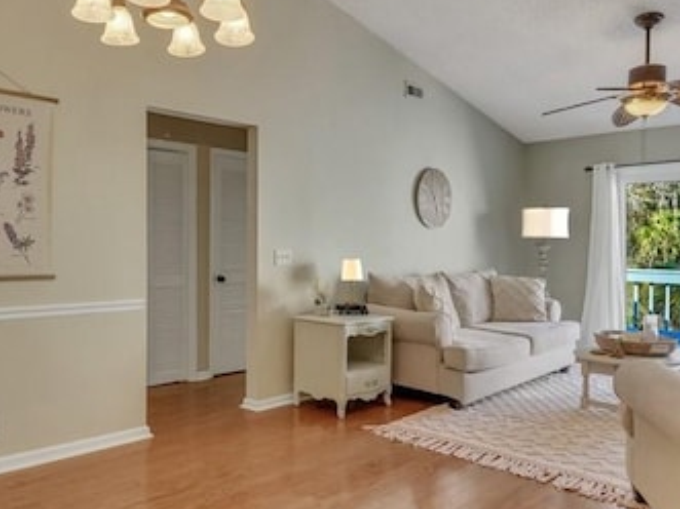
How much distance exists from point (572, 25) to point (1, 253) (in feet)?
13.8

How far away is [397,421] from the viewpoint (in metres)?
4.37

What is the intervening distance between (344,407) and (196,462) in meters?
1.31

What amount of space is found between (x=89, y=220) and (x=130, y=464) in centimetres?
138

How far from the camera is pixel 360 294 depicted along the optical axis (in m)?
5.33

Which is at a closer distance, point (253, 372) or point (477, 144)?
point (253, 372)

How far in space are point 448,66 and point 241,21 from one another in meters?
4.04

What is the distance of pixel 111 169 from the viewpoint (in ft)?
11.7

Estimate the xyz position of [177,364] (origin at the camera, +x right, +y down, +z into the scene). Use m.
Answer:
(-1.44, 0.97, 5.37)

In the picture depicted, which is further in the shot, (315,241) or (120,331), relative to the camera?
(315,241)

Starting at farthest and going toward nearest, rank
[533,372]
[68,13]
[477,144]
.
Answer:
[477,144] > [533,372] > [68,13]

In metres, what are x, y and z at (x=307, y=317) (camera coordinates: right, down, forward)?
(-0.26, 0.46, 4.67)

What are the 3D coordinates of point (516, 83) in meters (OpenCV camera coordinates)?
(1.60, -1.60, 6.07)

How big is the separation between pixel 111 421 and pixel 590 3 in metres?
4.16

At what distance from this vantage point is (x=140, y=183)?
146 inches

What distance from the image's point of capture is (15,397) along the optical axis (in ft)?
10.3

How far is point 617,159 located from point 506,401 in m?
3.32

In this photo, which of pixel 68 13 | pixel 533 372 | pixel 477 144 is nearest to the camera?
pixel 68 13

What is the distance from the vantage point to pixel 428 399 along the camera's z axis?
16.6 feet

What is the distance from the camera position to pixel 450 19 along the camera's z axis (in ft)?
16.5

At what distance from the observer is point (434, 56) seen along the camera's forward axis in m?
5.76

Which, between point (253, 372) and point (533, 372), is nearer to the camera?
point (253, 372)

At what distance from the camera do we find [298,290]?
482cm
